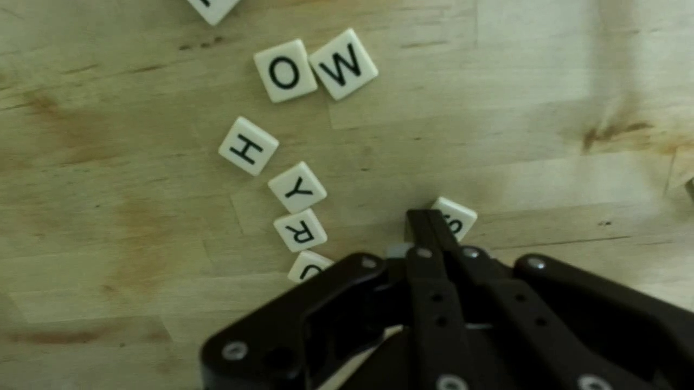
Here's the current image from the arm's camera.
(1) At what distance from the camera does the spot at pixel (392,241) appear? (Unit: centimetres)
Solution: around 18 cm
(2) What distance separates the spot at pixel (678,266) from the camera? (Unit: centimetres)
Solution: around 18 cm
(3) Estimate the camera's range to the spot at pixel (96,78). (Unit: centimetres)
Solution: around 16 cm
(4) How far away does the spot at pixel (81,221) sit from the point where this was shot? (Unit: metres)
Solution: around 0.19 m
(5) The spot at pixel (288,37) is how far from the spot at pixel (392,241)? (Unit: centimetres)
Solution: around 10 cm
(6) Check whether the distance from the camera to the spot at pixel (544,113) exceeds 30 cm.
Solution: no
